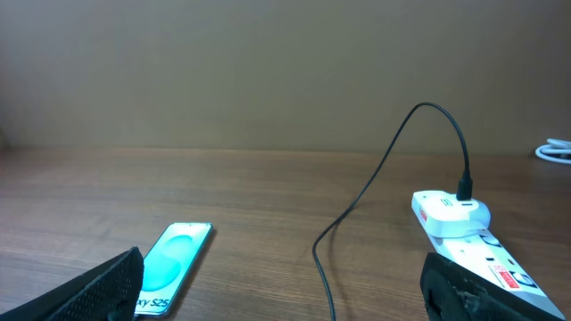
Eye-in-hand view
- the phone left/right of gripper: left
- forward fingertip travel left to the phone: 221mm
